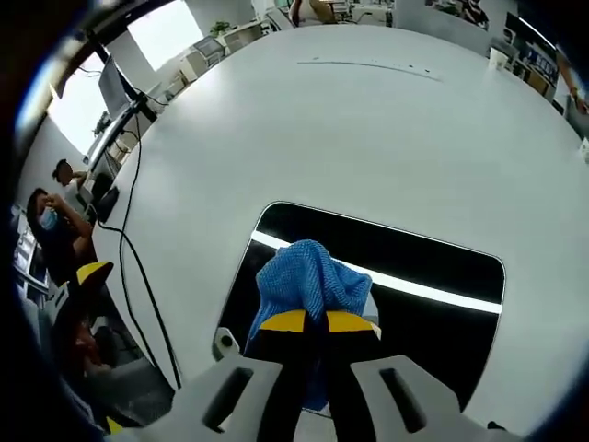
Question: distance camera point x=288, y=186
A: 178 mm B: 103 mm C: 59 mm
Answer: A: 178 mm

Question: Report the depth value at point x=252, y=166.
A: 345 mm B: 116 mm C: 200 mm
Answer: C: 200 mm

Question: How far does point x=172, y=310 lie from the point of view of this shot?
A: 152 mm B: 78 mm
Answer: A: 152 mm

Question: Calculate the distance from point x=182, y=360 to point x=288, y=186.
A: 468 mm B: 696 mm C: 211 mm D: 314 mm
Answer: C: 211 mm

Question: Please compute the straight-line distance between point x=172, y=310 and point x=346, y=319.
A: 85 mm B: 177 mm
Answer: B: 177 mm

Question: Distance from point x=252, y=166 to point x=237, y=133?
A: 131 mm B: 78 mm
Answer: B: 78 mm

